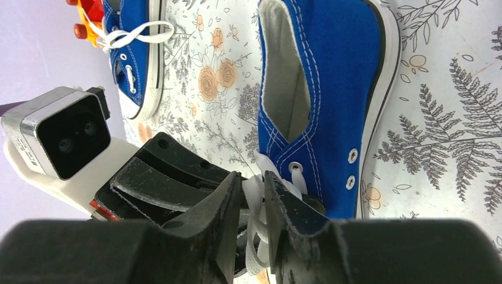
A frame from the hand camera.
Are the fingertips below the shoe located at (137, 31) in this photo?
Yes.
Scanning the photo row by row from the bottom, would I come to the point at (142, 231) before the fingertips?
Yes.
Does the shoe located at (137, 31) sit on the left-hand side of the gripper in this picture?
yes
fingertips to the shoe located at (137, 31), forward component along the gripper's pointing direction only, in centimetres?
Roughly 23.6 cm.
